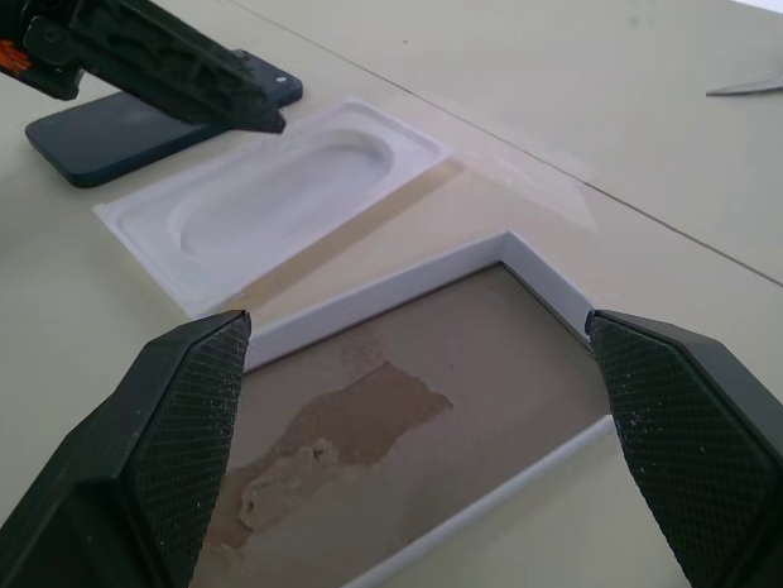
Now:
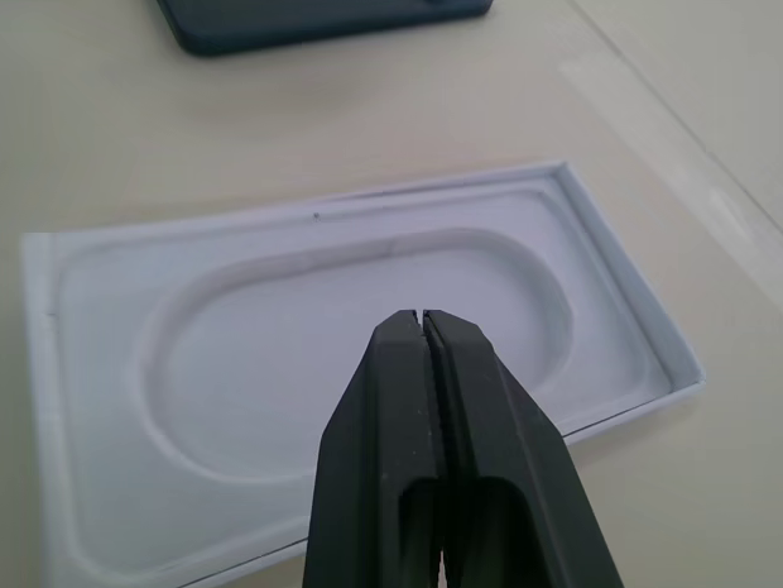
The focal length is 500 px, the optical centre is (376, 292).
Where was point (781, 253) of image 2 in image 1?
[597, 186]
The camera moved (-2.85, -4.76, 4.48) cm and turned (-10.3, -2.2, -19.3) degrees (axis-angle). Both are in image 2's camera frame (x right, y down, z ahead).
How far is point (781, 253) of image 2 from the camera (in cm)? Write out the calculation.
Same point in image 1: (597, 186)
Lens distortion: small
Corrected for the turn = (597, 186) rotated by (10.3, 2.2, 19.3) degrees = (670, 176)
Disparity in x = 670 - 781 = -111 px
Pixels from centre = 670 - 376 = 294 px
Depth = (focal length * move right - pixels from centre * move ahead) / disparity = (500 * (-2.85) - 294 * 4.48) / (-111) = (-1425 - 1317.12) / (-111) = -2742.12 / (-111) = 24.7 cm
